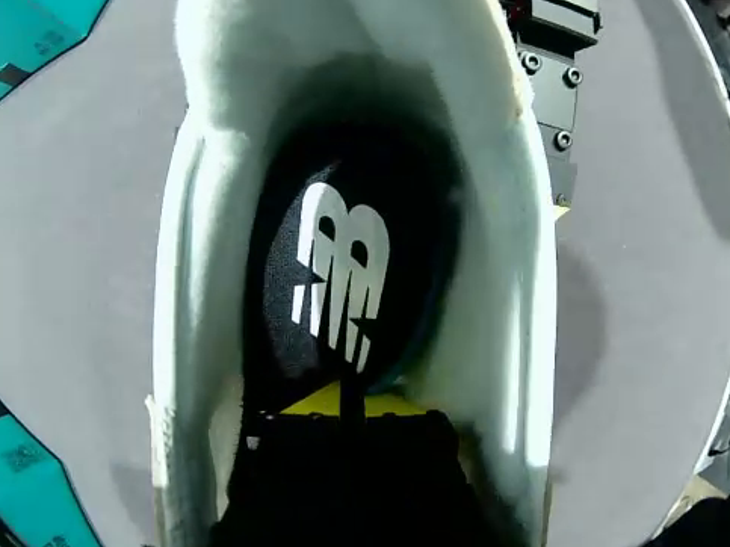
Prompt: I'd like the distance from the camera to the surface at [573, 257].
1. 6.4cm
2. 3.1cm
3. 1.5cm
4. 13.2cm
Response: 4

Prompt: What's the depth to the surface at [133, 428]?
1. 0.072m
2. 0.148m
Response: 2

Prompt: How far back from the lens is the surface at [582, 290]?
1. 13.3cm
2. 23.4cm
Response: 1

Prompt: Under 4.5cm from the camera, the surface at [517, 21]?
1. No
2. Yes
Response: 1

